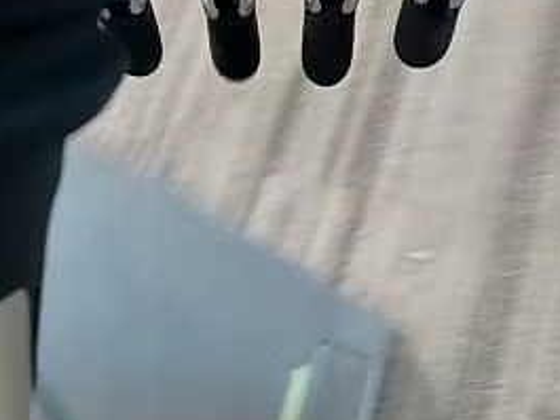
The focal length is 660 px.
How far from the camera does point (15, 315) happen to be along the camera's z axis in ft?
0.208

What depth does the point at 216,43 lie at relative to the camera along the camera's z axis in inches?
6.84

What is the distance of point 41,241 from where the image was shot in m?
0.063

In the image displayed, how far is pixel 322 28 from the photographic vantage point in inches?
6.67

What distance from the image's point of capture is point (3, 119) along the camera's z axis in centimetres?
5.2

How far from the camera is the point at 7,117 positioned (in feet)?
0.171
